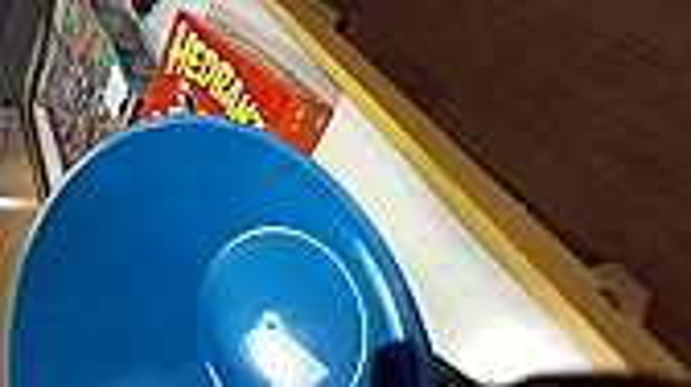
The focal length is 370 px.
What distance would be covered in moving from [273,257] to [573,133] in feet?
2.989

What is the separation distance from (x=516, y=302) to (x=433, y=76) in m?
0.944

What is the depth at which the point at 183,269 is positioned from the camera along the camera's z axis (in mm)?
194

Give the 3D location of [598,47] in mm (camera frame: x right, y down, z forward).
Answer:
(578, -333, 845)

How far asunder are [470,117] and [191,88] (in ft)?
2.625

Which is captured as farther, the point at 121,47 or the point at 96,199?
the point at 121,47

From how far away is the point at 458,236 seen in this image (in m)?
0.267

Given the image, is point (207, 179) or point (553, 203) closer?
point (207, 179)

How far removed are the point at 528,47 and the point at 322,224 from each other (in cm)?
97.5

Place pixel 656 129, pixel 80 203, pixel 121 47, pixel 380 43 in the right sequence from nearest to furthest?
pixel 80 203 < pixel 121 47 < pixel 656 129 < pixel 380 43

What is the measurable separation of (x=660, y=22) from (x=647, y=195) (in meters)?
0.360

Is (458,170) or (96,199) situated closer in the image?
(96,199)

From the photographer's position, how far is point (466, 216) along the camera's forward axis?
0.796 ft

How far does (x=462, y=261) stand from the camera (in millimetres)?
265

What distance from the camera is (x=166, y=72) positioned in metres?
0.432

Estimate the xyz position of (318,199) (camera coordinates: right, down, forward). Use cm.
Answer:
(-1.0, 0.2, 13.8)

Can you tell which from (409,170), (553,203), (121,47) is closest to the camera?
(409,170)

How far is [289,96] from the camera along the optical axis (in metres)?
0.311

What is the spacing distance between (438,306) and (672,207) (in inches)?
30.40

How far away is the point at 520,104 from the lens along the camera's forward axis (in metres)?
0.937

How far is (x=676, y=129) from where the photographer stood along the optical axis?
75.4cm

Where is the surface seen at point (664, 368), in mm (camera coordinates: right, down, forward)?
(193, 106, 224)

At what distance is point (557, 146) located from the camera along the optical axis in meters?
0.892
